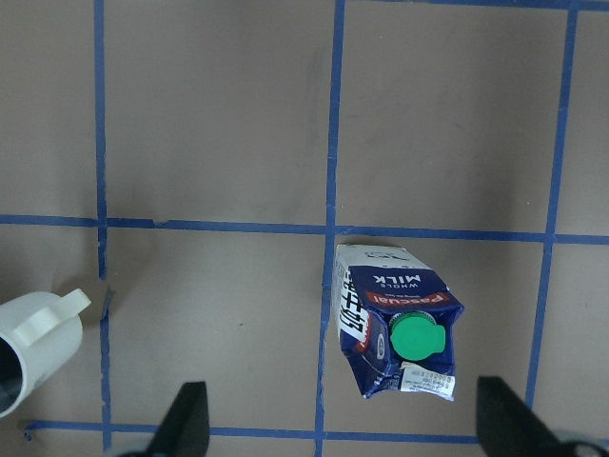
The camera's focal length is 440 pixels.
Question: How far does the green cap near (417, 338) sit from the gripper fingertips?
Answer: About 145 millimeters

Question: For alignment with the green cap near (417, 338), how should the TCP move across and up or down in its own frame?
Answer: Right 61 millimeters; down 29 millimeters

